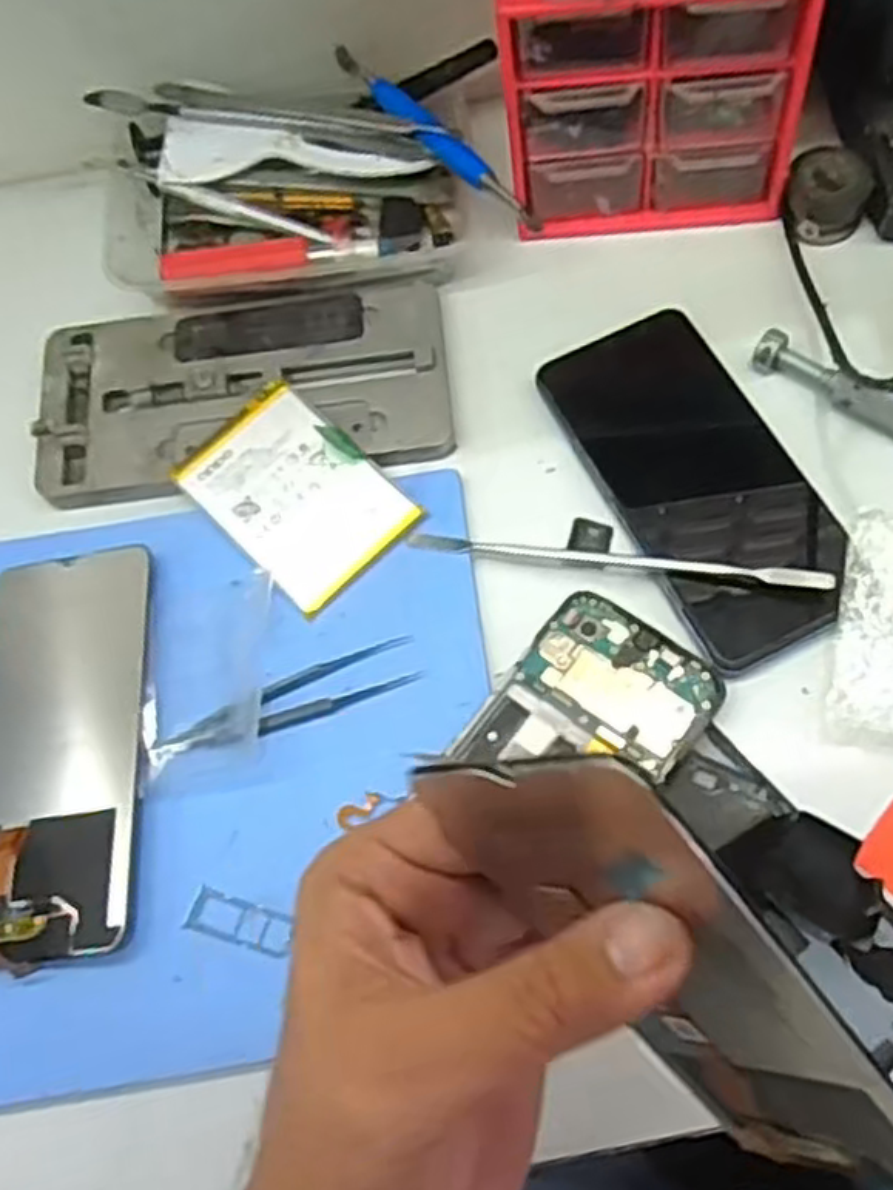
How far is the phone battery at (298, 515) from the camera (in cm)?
42.3
